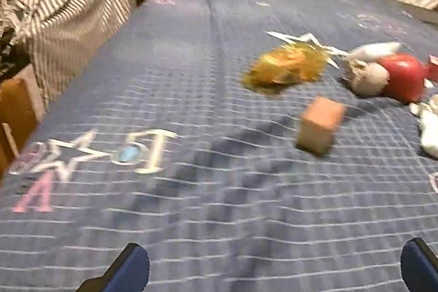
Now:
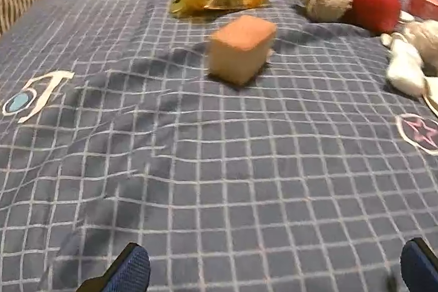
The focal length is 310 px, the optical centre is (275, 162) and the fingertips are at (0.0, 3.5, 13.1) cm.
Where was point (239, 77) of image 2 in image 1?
[319, 147]
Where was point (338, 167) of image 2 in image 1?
[397, 213]
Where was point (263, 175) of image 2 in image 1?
[351, 220]
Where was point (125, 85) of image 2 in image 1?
[232, 150]
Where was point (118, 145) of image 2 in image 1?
[243, 198]
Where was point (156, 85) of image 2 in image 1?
[257, 151]
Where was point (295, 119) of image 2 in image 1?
[364, 180]
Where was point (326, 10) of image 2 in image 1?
[369, 86]
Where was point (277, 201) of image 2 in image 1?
[363, 237]
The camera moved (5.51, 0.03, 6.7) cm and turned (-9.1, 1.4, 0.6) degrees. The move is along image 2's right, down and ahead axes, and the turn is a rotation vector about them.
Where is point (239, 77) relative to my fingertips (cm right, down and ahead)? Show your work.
Same point in image 1: (319, 147)
Lens distortion: small
Corrected for the turn = (319, 147) rotated by (9.1, -1.4, -0.6) degrees = (312, 97)
Parallax in x = 312 - 239 = 73 px
Pixels from centre = 312 - 275 = 37 px
Depth = (focal length * move right - pixels from centre * move ahead) / parallax = (310 * 5.51 - 37 * 6.7) / 73 = (1708.1 - 247.9) / 73 = 1460.2 / 73 = 20.0 cm
Right of the camera ~ -2.4 cm
Down from the camera ~ -5.7 cm
Offset = (right, down, depth) - fingertips = (-2.4, -5.7, 20.0) - (0.0, 3.5, 13.1) = (-2.4, -9.2, 6.9) cm
Between the fingers? no
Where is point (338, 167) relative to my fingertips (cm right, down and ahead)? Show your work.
Same point in image 1: (397, 213)
Lens distortion: too large to triangulate
Estimated depth ~ 16.2 cm
Right of the camera = (x - centre x) * depth / focal length = (338 - 275) * 16.2 / 310 = 3.3 cm
Down from the camera = (y - centre y) * depth / focal length = (167 - 162) * 16.2 / 310 = 0.3 cm
Offset = (right, down, depth) - fingertips = (3.3, 0.3, 16.2) - (0.0, 3.5, 13.1) = (3.3, -3.2, 3.1) cm
Between the fingers? no
